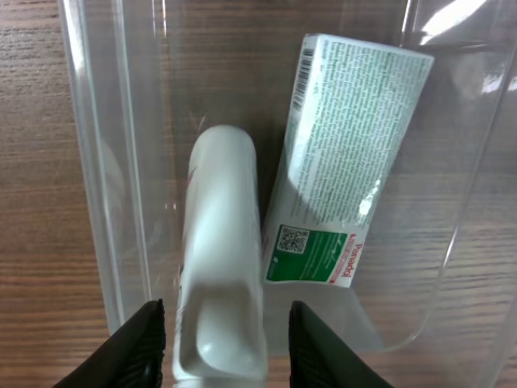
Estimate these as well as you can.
Estimate how much forward motion is left before the fingertips draw level with the white-and-green carton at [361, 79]. (Unit: mm) No need to be exact. Number only. Answer: 75
Check whether the end effector's approach axis comes within 35 mm of the container at [183, 64]. Answer: no
Which way must you shift to be aligned with the white-and-green carton: left or right? Answer: right
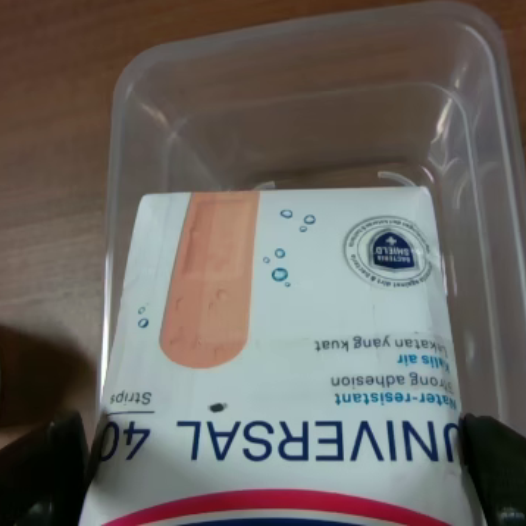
Estimate how much forward motion is left before the fingertips draw level with the container at [356, 99]. (Unit: mm) No need to be exact. Number only. Answer: 136
Which way must you shift to be aligned with the container at [356, 99]: left or right? Answer: right
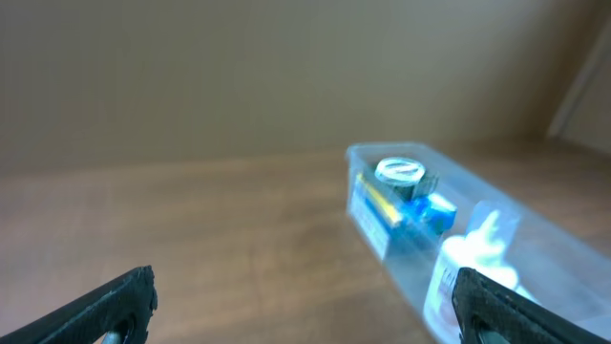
Estimate how much forward motion is left before the fingertips draw level with the container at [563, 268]. (Unit: mm) No need to be exact. Number only. Answer: 225
Which way must you shift to be aligned with the container: left or right? Answer: right
